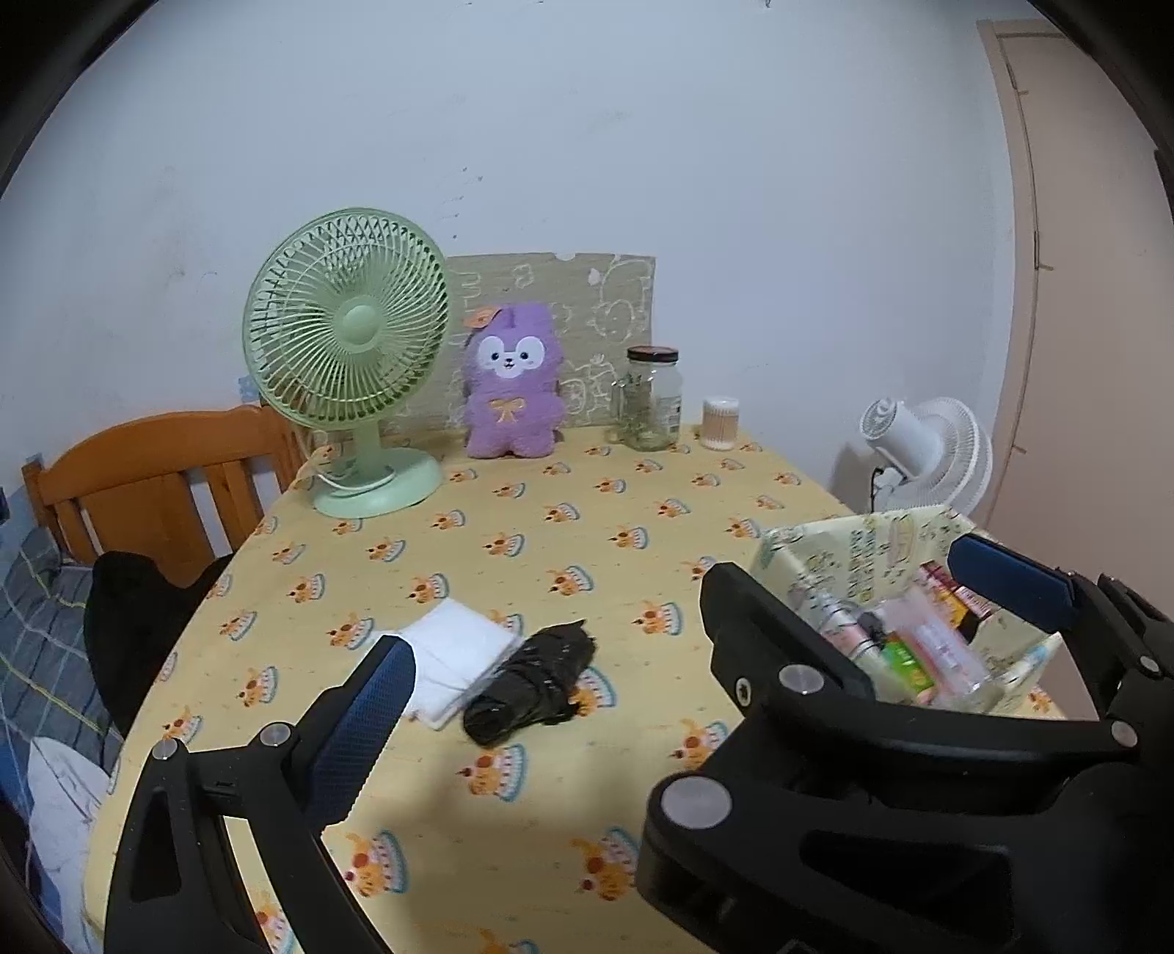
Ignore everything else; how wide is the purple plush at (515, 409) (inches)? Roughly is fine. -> roughly 5 in
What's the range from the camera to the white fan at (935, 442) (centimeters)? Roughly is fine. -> roughly 65 cm
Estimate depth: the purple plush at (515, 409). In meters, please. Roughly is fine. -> roughly 0.57 m
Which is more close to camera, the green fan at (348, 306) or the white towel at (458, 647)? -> the white towel
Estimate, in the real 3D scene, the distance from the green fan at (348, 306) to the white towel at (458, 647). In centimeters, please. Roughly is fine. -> roughly 30 cm
